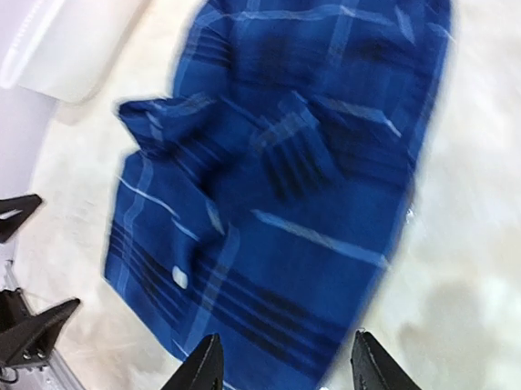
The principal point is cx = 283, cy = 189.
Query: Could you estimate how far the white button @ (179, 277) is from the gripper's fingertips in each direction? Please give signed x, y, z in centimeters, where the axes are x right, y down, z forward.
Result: -8.2, 1.6, 13.2
